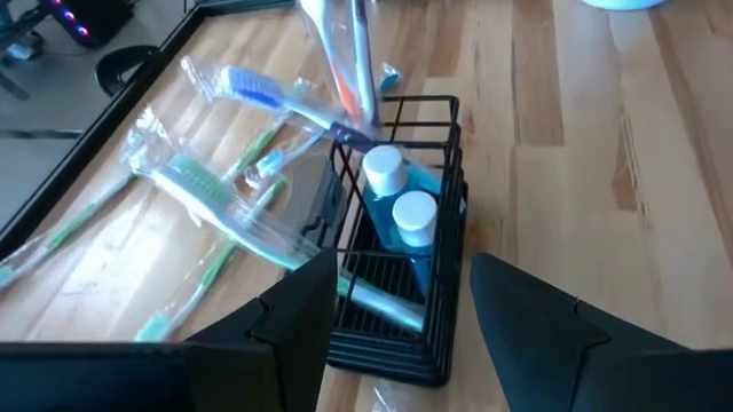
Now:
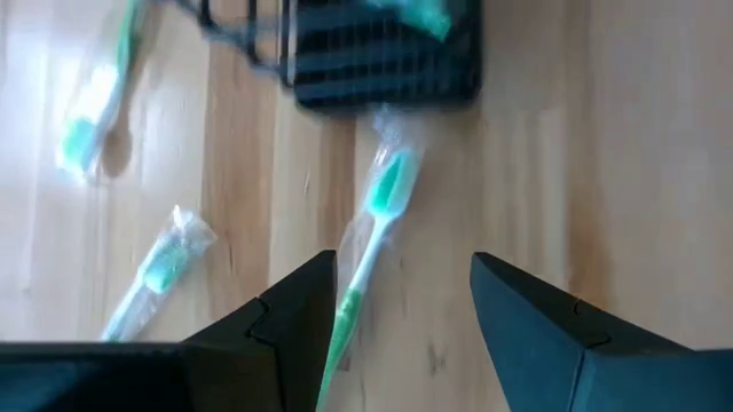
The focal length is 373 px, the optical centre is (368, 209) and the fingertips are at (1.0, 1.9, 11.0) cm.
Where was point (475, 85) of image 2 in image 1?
[446, 372]
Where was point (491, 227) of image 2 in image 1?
out of view
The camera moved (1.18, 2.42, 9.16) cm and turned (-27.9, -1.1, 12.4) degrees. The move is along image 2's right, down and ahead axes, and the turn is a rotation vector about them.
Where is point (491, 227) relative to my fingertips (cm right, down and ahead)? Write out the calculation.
Same point in image 1: out of view, so can't triangulate
Depth ≈ 15.5 cm
Right of the camera = (x - centre x) · depth / focal length = (491 - 368) · 15.5 / 373 = 5.1 cm
Down from the camera = (y - centre y) · depth / focal length = (227 - 209) · 15.5 / 373 = 0.7 cm
Offset = (right, down, depth) - fingertips = (5.1, 0.7, 15.5) - (1.0, 1.9, 11.0) = (4.1, -1.2, 4.5) cm
Between the fingers? no
